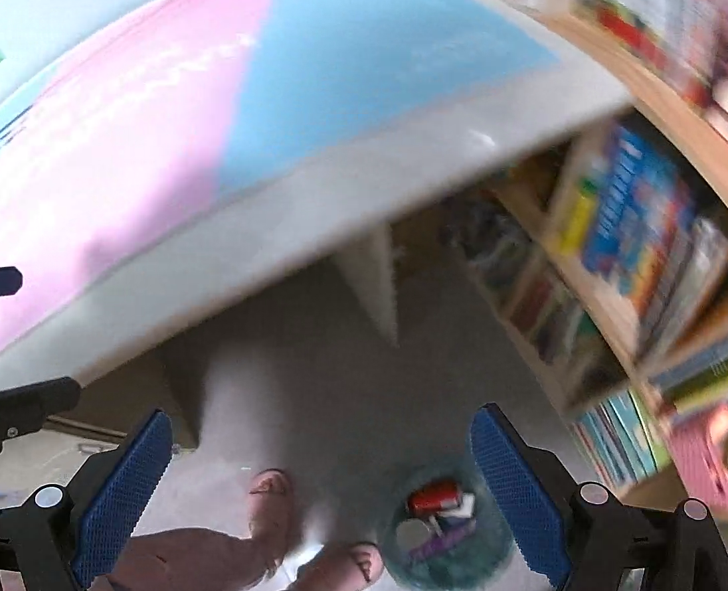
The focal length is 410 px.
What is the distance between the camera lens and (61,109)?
0.395 m

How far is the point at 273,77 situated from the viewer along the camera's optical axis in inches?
13.36

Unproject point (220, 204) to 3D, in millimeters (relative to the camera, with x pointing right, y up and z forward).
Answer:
(-103, 67, 279)

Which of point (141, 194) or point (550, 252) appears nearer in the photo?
point (141, 194)

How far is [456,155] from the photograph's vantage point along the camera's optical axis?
279 mm

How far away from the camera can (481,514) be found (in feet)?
2.387

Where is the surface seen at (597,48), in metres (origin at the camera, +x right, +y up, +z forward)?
(0.279, 0.282, 0.349)

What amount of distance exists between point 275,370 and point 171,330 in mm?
776

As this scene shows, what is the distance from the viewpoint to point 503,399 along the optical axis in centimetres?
92.0

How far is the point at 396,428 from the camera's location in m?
0.919

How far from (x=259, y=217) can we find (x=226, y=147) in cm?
8.5

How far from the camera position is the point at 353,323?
3.389 feet

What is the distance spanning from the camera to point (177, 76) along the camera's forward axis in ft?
1.210

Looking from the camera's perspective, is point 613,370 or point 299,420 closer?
point 613,370

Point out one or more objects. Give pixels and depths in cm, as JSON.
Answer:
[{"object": "grey floor", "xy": [349, 401], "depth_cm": 95.6}, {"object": "teal bin", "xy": [482, 566], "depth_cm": 58.4}]

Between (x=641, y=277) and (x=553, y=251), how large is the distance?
166 millimetres

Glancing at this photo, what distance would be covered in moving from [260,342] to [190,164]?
0.780 metres

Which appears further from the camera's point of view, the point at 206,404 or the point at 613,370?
the point at 206,404
